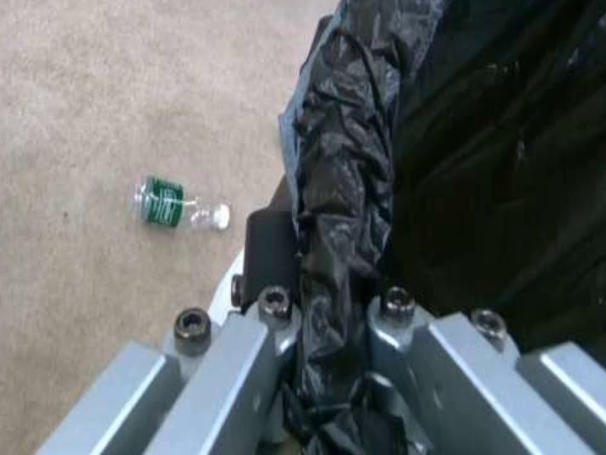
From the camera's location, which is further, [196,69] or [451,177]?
[196,69]

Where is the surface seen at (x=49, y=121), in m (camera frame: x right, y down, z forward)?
(-0.444, -0.139, 0.681)

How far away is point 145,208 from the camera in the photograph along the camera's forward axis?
64.0cm

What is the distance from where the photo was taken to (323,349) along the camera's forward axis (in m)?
0.09

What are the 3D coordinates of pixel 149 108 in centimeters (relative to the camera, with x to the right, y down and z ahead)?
(-31.4, -18.2, 81.3)

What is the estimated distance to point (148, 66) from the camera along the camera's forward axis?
0.88 metres

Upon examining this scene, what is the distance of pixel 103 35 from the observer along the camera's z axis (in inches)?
33.79

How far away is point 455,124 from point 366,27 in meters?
0.09

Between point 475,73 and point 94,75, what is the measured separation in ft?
2.62

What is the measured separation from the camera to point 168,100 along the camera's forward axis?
2.795ft

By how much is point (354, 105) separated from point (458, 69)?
89mm

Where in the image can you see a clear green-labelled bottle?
(179, 205)

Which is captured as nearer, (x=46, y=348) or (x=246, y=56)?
(x=46, y=348)

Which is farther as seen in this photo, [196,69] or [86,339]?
[196,69]

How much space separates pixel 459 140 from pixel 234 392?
0.16 meters

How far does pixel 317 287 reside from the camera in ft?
0.32

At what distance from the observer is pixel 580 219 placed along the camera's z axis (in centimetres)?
19.8

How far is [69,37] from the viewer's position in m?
0.80
